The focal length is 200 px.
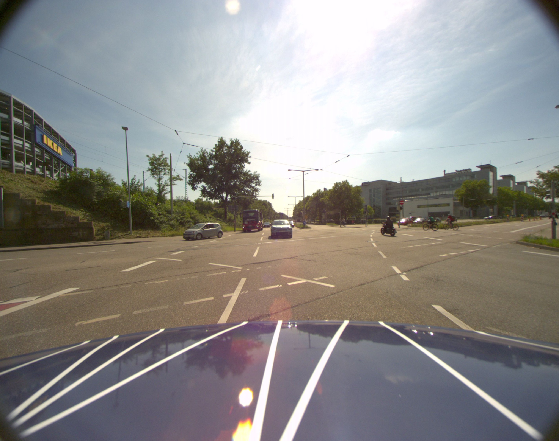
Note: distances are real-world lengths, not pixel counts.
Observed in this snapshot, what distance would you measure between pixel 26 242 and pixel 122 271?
15306 millimetres

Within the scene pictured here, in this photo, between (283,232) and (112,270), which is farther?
(283,232)

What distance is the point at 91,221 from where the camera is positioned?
17142 mm

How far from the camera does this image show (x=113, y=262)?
8.18 metres

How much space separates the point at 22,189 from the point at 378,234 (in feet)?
96.7

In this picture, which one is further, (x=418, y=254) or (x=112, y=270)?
(x=418, y=254)

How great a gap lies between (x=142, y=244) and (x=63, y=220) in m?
6.61

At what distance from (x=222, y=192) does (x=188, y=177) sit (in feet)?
29.3

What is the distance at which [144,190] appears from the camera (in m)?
27.8

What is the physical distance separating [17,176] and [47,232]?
24.0 ft

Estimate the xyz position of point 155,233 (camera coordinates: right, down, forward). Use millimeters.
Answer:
(-12793, 1076, 20126)

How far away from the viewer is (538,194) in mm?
66319

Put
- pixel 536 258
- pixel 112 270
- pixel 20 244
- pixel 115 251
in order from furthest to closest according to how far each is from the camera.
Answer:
1. pixel 20 244
2. pixel 115 251
3. pixel 536 258
4. pixel 112 270

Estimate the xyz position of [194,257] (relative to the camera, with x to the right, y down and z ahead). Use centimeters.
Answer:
(-393, 159, 898)

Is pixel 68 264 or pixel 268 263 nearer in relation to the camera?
pixel 268 263

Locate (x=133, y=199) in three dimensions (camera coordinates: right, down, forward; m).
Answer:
(-15.15, -2.34, 20.23)

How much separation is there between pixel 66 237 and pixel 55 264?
10682 millimetres

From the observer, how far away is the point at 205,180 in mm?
41200

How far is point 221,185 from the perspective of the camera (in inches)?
1668

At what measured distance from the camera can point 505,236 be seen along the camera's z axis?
48.6 feet

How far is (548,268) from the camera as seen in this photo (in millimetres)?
5918

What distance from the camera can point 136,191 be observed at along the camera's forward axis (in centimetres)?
2365

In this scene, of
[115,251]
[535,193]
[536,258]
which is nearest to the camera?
[536,258]
